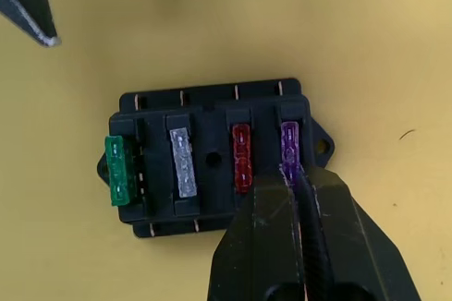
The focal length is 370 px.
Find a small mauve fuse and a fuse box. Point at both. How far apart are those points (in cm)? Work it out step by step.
Small mauve fuse: pixel (241, 131), depth ≈ 11.0 cm
Fuse box: pixel (191, 147), depth ≈ 11.5 cm
Gap across the image ≈ 1.7 cm
Depth gap = 11.5 - 11.0 = 0.5 cm
Straight-line distance = √(gap across the image² + depth gap²) = √(1.7² + 0.5²) = 1.8 cm
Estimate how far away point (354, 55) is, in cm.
13.4
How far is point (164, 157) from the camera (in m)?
0.116
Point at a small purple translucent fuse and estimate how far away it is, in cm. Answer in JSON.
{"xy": [290, 128], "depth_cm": 10.8}
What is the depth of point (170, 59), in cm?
13.7
